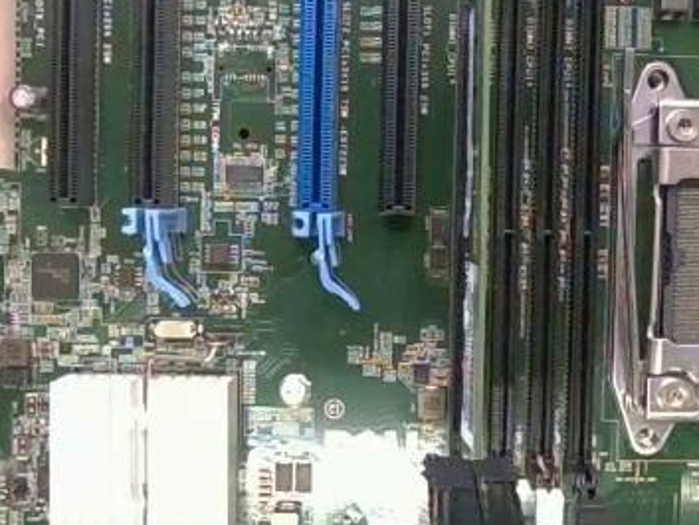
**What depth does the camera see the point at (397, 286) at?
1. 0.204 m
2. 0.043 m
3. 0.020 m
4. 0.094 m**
1.

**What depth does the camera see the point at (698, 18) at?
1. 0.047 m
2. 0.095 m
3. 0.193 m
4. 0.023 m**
3.

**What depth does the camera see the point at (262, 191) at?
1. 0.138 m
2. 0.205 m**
2.

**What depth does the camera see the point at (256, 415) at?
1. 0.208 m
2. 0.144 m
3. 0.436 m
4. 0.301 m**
1.

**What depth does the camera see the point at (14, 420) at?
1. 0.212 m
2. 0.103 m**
1.

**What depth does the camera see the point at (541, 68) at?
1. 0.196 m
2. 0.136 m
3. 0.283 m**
1.

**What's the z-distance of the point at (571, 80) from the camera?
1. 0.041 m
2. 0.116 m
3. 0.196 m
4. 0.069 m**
3.

